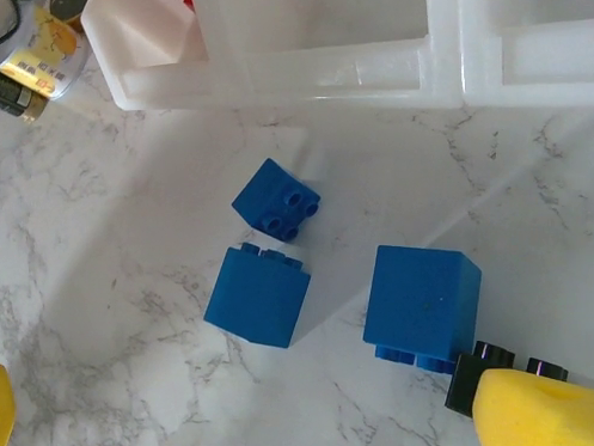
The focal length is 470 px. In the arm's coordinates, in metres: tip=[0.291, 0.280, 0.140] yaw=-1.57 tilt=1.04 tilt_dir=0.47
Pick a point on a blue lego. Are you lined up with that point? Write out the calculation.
Blue lego: at (426, 289)
Spot straight below the gripper: (437, 414)
Offset right in the picture ~ 0.012 m (measured parallel to the ground, though from here the point appears left of the landing spot)
Offset up in the picture ~ 0.040 m
Picture right, in the arm's axes = (cos(yaw), sin(yaw)) = (cos(-1.57), sin(-1.57)) = (0.001, -1.000)
Picture up, in the arm's axes = (-sin(yaw), cos(yaw)) = (1.000, 0.001)
Move = offset right * picture right + offset up * picture up = 0.012 * (0.001, -1.000) + 0.040 * (1.000, 0.001) = (0.040, -0.012) m
New position = tip + move = (0.291, 0.280) + (0.040, -0.012) = (0.331, 0.268) m
Length of the move = sqrt(0.040**2 + (-0.012)**2) = 0.042 m
Lined up (within 0.02 m)? 0.042 >= 0.02, so no
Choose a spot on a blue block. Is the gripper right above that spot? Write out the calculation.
Blue block: at (258, 295)
Spot straight below the gripper: (437, 414)
Offset right in the picture ~ -0.063 m
Offset up in the picture ~ 0.050 m
Picture right, in the arm's axes = (cos(yaw), sin(yaw)) = (cos(-1.57), sin(-1.57)) = (0.001, -1.000)
Picture up, in the arm's axes = (-sin(yaw), cos(yaw)) = (1.000, 0.001)
Move = offset right * picture right + offset up * picture up = -0.063 * (0.001, -1.000) + 0.050 * (1.000, 0.001) = (0.050, 0.063) m
New position = tip + move = (0.291, 0.280) + (0.050, 0.063) = (0.341, 0.343) m
Length of the move = sqrt(0.050**2 + 0.063**2) = 0.080 m
Lined up (within 0.02 m)? 0.080 >= 0.02, so no
